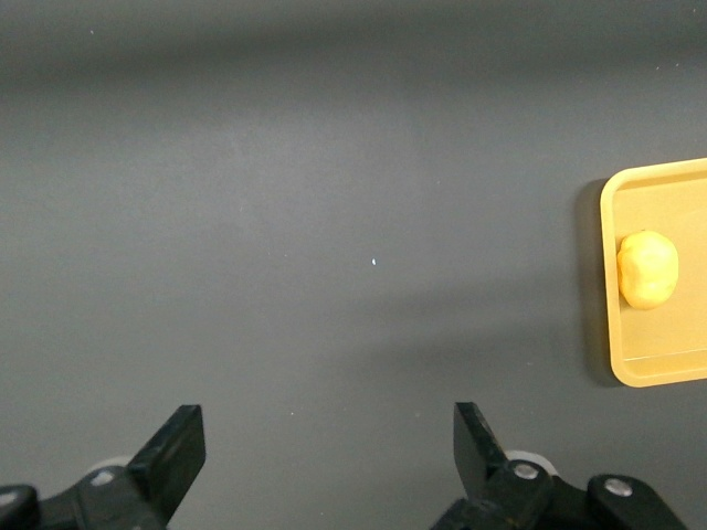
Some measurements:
<question>distance from camera to the potato near 646,268?</question>
<answer>0.476 meters.</answer>
<question>I'm wondering how far the tray near 619,211 is from the potato near 646,268.</question>
<answer>0.080 meters.</answer>
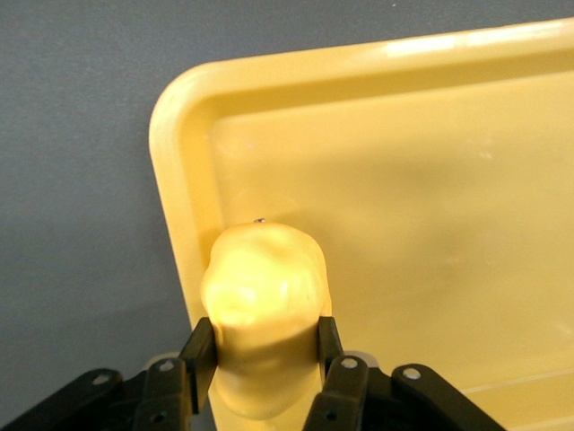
<question>distance from camera to the potato near 264,306?</question>
<answer>0.145 meters.</answer>
